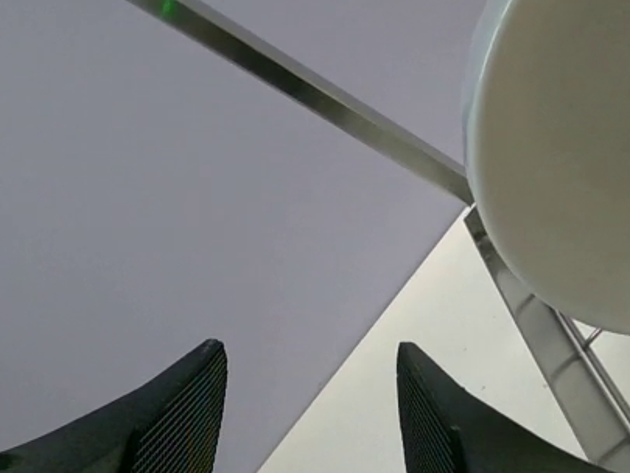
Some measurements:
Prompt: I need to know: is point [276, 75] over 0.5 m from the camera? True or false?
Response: false

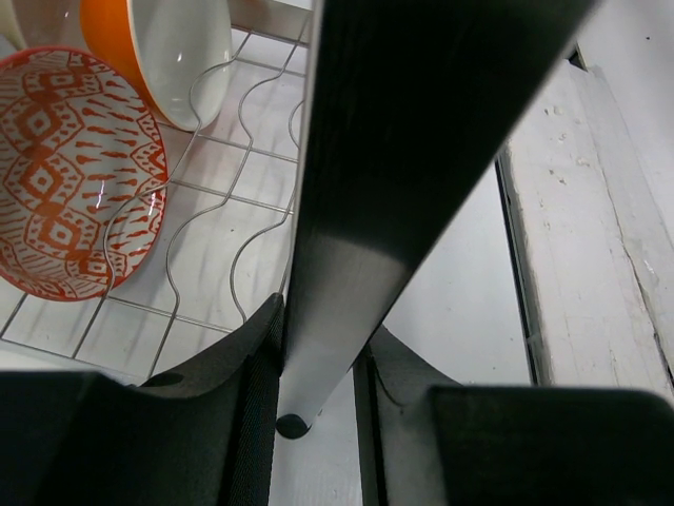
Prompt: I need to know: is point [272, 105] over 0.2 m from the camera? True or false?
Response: true

